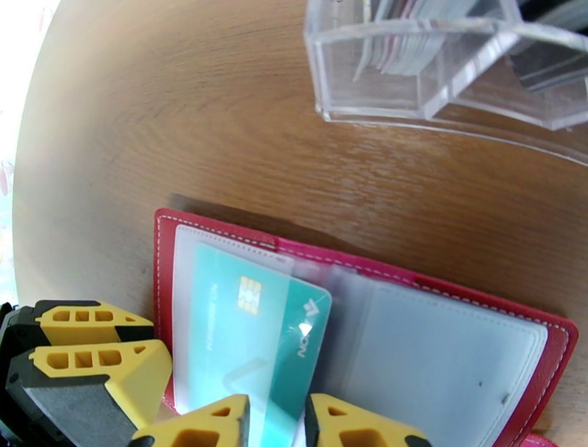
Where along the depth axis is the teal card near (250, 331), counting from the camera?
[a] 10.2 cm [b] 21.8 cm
[a]
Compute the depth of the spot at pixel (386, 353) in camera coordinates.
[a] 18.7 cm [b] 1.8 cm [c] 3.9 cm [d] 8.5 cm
[d]
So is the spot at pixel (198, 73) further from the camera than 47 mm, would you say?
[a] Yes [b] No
[a]
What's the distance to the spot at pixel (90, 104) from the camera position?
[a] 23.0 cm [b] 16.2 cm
[b]
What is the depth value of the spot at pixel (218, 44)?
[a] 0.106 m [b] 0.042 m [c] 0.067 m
[a]
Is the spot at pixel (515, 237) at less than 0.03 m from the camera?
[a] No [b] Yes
[a]
